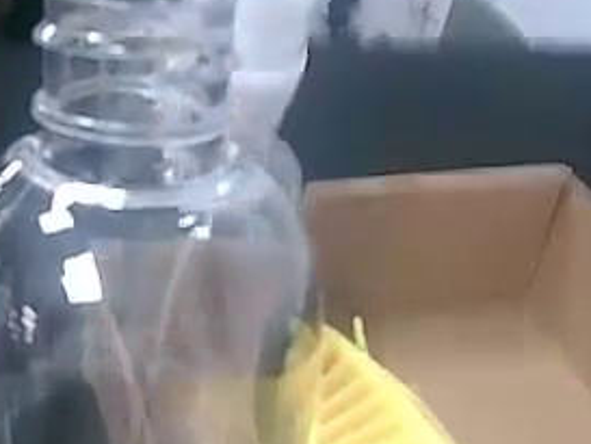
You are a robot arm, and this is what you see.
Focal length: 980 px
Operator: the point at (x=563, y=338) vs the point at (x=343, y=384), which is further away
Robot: the point at (x=563, y=338)
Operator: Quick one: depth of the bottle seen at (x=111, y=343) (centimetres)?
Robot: 9.1 centimetres
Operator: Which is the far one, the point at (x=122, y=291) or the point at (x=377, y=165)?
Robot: the point at (x=377, y=165)
